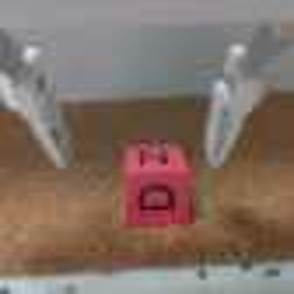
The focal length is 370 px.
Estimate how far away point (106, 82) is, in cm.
43.7
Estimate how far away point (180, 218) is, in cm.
20.0
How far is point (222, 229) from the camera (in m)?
0.193
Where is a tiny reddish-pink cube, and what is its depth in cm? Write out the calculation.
Location: (155, 176)
Endpoints: (157, 148), (157, 225)
Size in pixels = 225 − 148 = 77 px
Physical size ≈ 4.2 cm
Distance from the camera = focal length × physical size / size in pixels = 370 × 4.2 / 77 = 20.2 cm
